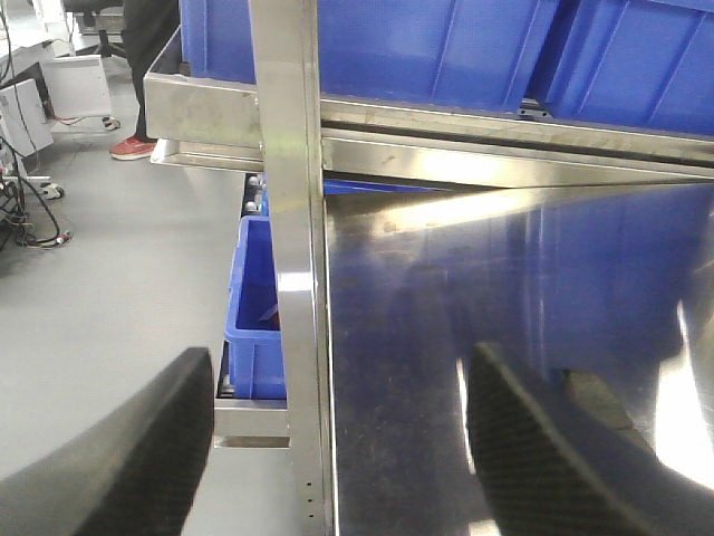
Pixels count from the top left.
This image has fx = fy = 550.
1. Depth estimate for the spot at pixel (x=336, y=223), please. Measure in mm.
Around 593 millimeters.
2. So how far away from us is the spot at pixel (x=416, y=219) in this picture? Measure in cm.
59.9 centimeters, roughly.
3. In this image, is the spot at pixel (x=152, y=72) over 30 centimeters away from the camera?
Yes
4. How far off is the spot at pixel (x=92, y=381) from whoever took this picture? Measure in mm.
Its depth is about 1377 millimeters.
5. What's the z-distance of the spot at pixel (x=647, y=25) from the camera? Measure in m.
Looks like 0.643 meters.
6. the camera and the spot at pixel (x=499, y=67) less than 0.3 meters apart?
No
